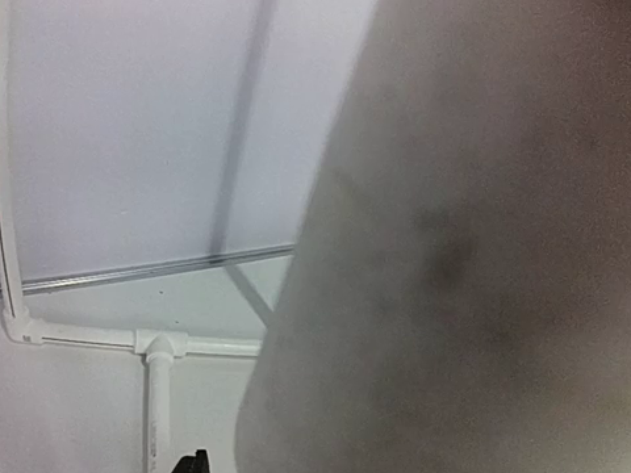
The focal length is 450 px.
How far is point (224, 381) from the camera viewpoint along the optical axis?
20.21 inches

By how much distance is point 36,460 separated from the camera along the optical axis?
1.143 ft

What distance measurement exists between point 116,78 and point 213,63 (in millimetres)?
130

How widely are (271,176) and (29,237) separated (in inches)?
15.19

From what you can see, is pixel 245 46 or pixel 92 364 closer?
pixel 92 364

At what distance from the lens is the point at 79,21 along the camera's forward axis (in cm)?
41.8

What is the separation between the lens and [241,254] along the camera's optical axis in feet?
2.374

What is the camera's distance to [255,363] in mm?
547

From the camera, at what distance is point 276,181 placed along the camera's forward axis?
73.1 cm

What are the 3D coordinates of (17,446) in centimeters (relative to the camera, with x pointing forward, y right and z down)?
(35.1, -29.8, 21.9)

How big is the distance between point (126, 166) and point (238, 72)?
198 millimetres

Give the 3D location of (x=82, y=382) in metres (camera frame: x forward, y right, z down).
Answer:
(0.441, -0.261, 0.169)

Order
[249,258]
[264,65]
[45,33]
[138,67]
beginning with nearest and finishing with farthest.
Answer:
[45,33], [138,67], [264,65], [249,258]

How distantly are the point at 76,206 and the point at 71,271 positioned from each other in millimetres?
95

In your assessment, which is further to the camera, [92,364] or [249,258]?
[249,258]

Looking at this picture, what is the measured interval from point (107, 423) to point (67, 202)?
0.985 feet

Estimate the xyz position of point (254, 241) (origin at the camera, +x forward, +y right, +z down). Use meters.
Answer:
(0.759, -0.104, 0.008)

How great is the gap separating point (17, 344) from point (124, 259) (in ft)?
0.735

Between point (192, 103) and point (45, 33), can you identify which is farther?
point (192, 103)

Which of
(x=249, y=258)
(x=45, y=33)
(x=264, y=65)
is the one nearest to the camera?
(x=45, y=33)

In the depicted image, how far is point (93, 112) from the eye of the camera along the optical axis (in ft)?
1.614

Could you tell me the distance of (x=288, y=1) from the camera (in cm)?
54.8

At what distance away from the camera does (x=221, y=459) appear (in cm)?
42.8
